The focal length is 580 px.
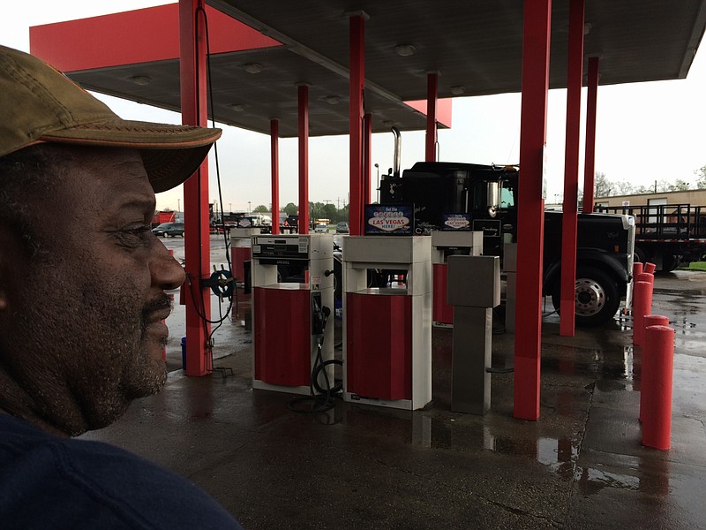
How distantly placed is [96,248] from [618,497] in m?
4.13

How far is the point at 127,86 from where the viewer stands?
15078 millimetres

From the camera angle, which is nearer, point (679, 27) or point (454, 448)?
point (454, 448)

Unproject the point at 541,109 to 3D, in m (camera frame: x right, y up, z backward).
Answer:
(1.73, 1.42, -5.31)

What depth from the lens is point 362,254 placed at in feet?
19.5

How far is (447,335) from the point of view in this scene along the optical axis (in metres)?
9.96

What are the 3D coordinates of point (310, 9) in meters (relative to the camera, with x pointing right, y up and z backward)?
(-0.67, 3.99, -9.03)

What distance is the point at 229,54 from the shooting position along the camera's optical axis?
1195 centimetres

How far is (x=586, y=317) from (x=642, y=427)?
5.34 meters

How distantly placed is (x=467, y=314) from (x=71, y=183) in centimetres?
521

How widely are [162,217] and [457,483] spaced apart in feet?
210

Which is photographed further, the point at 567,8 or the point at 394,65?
the point at 394,65

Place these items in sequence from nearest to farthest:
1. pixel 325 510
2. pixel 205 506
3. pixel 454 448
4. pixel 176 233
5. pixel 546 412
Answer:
pixel 205 506 → pixel 325 510 → pixel 454 448 → pixel 546 412 → pixel 176 233

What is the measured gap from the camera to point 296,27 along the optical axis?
991 centimetres

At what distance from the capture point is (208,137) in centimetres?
115

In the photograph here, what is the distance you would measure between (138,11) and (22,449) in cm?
1387

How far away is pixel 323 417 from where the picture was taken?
18.5 feet

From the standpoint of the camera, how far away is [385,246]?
5820 millimetres

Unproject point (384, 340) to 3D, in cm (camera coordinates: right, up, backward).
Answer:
(31, -75, -579)

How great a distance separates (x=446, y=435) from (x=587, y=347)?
466 centimetres

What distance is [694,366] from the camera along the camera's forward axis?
791 cm

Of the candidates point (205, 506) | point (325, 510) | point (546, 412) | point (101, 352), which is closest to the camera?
point (205, 506)

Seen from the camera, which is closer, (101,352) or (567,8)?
(101,352)
